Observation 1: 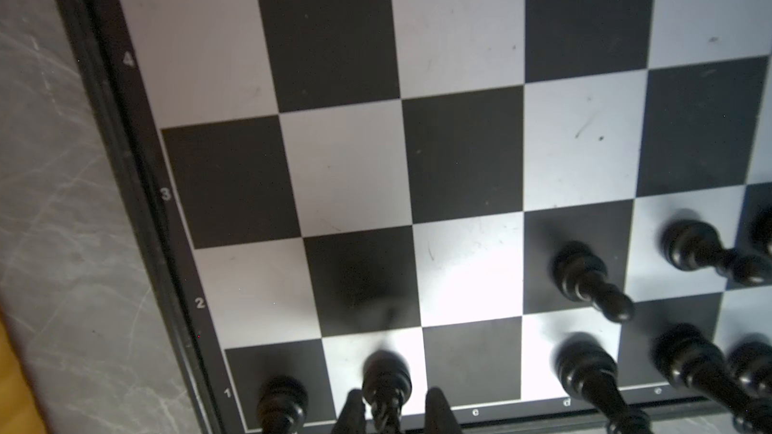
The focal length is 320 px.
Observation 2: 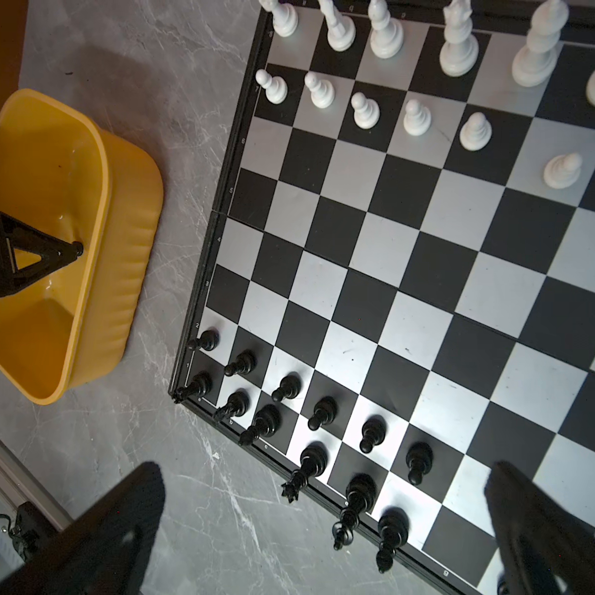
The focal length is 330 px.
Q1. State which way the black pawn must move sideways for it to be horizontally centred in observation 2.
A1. left

